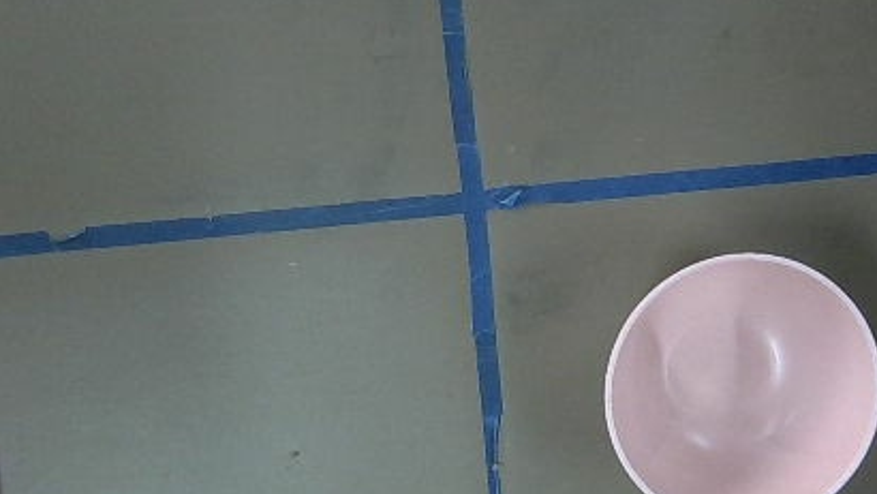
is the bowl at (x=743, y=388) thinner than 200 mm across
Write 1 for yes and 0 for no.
1
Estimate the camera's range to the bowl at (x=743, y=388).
around 468 mm
